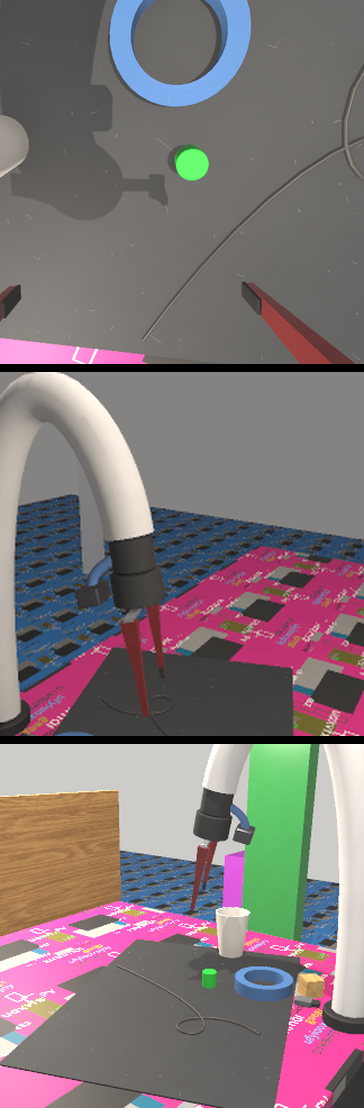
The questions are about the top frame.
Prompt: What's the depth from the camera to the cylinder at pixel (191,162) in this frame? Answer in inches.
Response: about 10.0 inches

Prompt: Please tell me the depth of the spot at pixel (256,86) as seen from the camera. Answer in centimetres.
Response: about 27.3 centimetres

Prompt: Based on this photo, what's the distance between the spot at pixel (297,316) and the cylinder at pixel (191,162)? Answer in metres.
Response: about 0.207 metres

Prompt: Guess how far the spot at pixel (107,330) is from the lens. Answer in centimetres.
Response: about 32.5 centimetres

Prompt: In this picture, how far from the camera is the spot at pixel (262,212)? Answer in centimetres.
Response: about 30.1 centimetres

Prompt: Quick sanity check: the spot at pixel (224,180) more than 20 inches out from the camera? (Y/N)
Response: N

